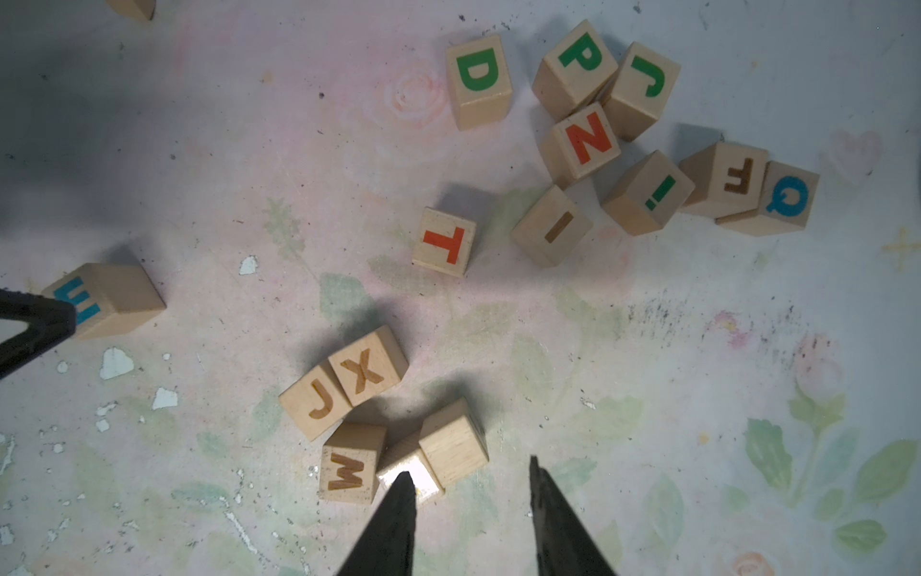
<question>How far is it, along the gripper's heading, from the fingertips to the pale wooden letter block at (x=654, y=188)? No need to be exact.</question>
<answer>12 cm</answer>
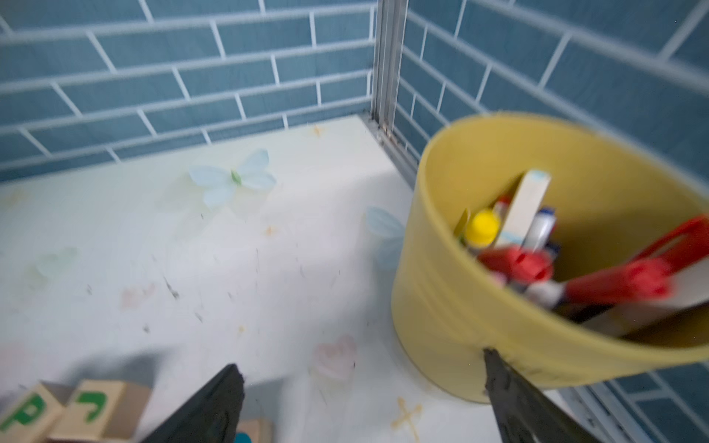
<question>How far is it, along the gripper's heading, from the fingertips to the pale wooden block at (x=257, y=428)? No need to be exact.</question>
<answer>2 cm</answer>
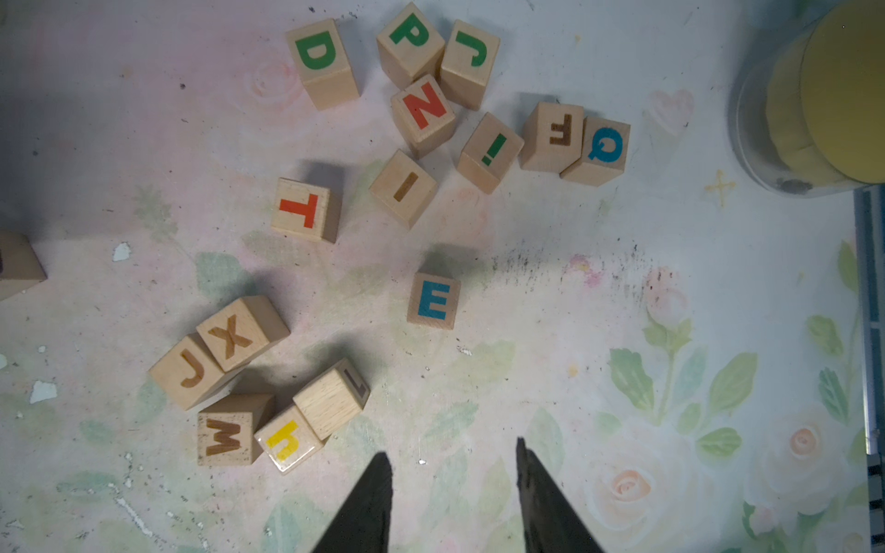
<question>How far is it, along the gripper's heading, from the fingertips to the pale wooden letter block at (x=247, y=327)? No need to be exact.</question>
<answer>9 cm</answer>
